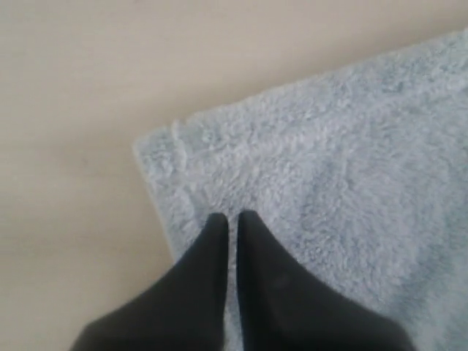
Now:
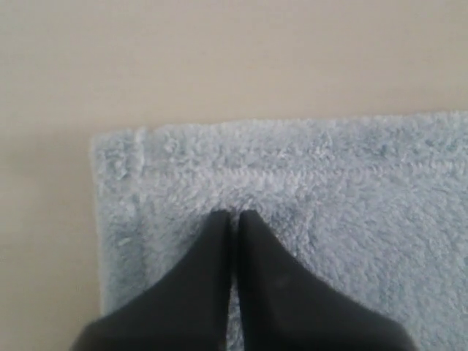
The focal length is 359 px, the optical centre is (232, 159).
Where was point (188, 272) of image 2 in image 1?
on the gripper
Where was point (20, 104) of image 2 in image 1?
out of view
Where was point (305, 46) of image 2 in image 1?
out of view
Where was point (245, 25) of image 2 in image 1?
out of view
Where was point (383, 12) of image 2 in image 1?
out of view
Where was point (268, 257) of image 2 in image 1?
on the gripper
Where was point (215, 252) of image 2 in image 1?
on the gripper
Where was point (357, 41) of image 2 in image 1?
out of view
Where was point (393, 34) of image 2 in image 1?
out of view
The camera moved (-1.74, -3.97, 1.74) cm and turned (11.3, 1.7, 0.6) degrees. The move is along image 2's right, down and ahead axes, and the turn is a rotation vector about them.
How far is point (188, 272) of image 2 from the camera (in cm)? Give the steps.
Same point in image 1: it moves with the camera, so can't triangulate
Depth by eye ~ 7.8 cm
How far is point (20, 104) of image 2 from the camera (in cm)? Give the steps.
Same point in image 1: out of view, so can't triangulate
Depth by eye ~ 13.9 cm
